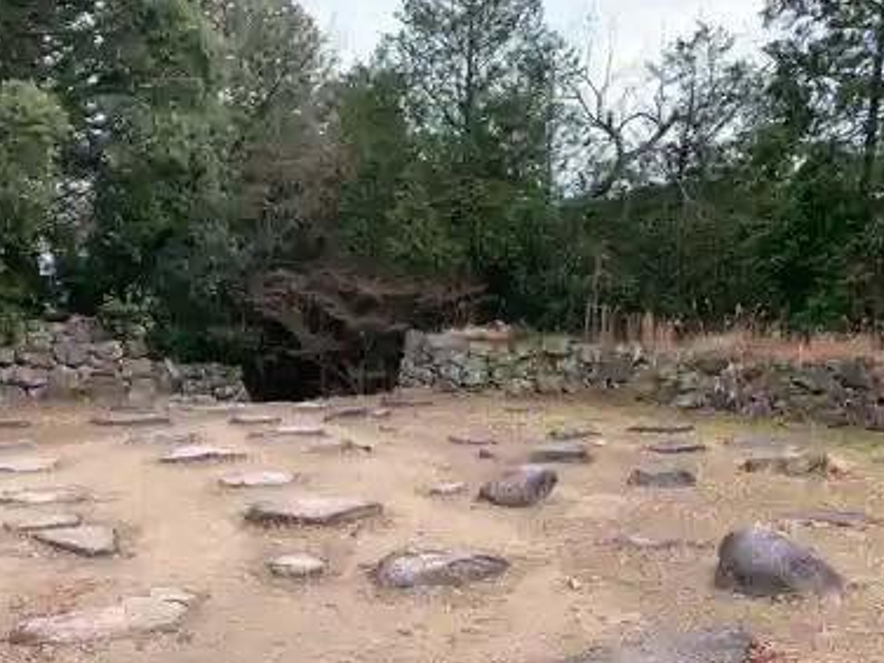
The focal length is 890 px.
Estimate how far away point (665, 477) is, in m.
4.320
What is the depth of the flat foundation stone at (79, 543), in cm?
312.9
